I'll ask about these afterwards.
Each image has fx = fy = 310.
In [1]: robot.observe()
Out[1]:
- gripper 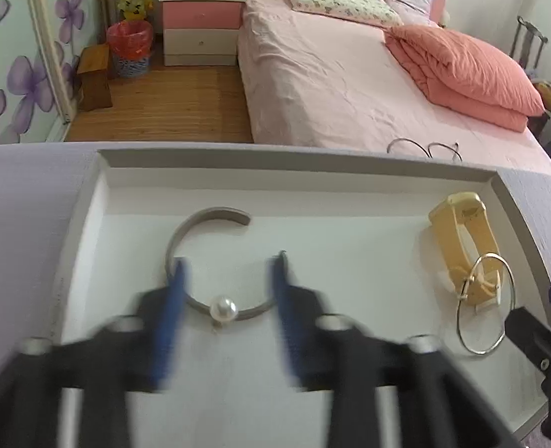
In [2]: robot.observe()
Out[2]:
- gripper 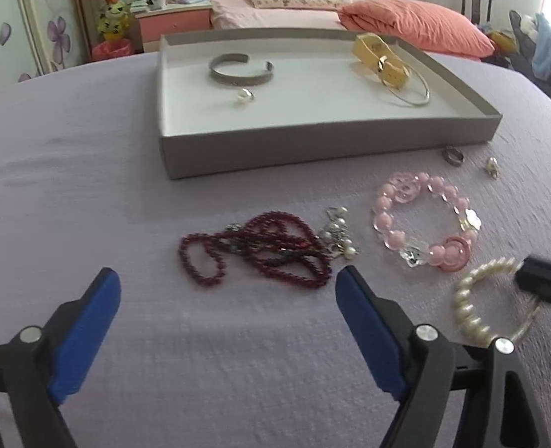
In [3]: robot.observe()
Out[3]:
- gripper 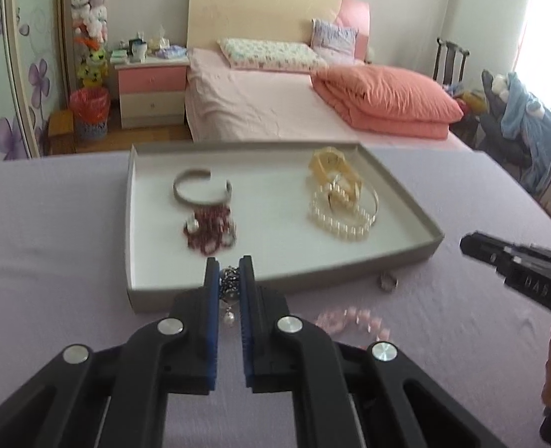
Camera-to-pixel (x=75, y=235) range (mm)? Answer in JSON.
{"result_mm": 260}
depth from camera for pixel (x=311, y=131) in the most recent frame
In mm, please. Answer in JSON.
{"result_mm": 1219}
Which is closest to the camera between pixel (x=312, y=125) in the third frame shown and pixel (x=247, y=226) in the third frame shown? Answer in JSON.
{"result": "pixel (x=247, y=226) in the third frame shown"}
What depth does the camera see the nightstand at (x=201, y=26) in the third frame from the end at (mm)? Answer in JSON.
{"result_mm": 1395}
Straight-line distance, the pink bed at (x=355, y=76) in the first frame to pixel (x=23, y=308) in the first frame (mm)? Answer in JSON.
{"result_mm": 1114}
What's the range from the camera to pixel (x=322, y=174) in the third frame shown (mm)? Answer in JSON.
{"result_mm": 380}
